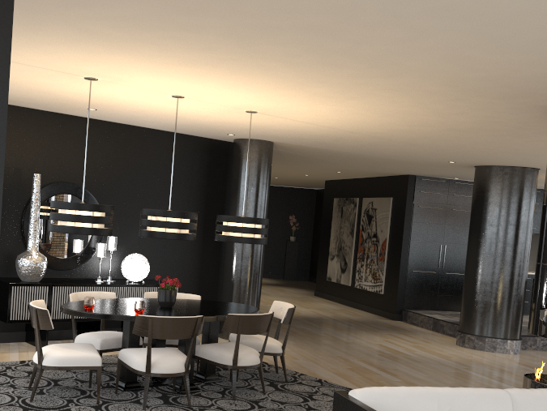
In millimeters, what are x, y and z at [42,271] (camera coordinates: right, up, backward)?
(-2578, -728, -7803)

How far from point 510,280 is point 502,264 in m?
0.25

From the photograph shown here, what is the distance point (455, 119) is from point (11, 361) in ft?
16.2

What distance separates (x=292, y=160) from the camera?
12.6m

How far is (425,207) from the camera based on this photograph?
1362 cm

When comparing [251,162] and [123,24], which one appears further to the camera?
[251,162]

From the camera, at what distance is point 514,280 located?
35.0 ft

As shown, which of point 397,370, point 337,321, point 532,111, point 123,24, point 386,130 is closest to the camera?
point 123,24

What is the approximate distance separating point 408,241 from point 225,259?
492 centimetres

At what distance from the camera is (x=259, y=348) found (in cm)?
714

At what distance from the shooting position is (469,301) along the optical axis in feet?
35.8

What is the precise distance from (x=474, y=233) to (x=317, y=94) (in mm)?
5691

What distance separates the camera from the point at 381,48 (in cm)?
445

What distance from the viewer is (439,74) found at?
200 inches

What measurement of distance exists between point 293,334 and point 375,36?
23.2 ft

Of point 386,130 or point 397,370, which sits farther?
point 397,370

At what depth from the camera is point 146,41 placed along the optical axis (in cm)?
467

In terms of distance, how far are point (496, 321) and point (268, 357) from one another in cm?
389

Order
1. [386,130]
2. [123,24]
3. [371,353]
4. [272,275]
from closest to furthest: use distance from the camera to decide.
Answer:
1. [123,24]
2. [386,130]
3. [371,353]
4. [272,275]

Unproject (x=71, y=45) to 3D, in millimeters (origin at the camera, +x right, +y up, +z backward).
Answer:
(-1384, 1091, -4921)

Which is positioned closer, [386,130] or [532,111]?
[532,111]

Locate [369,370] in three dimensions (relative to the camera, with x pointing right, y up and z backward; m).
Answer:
(1.13, -1.95, -8.43)

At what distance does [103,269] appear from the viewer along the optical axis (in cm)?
889
